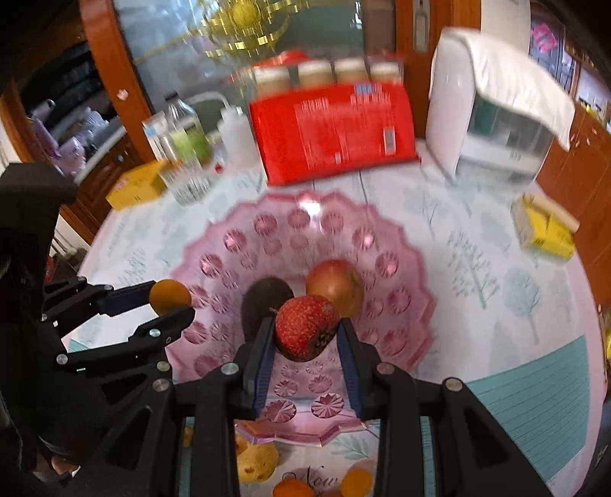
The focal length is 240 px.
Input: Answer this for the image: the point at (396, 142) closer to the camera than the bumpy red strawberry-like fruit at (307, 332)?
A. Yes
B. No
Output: B. No
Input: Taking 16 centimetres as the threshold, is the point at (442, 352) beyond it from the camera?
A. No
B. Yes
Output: B. Yes
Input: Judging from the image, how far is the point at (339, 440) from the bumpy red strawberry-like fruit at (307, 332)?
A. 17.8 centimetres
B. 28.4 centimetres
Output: A. 17.8 centimetres
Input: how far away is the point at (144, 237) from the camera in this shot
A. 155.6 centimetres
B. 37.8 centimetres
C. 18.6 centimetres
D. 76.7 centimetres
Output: B. 37.8 centimetres
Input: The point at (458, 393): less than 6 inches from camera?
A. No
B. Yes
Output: B. Yes
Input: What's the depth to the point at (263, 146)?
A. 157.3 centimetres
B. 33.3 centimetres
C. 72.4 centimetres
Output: B. 33.3 centimetres
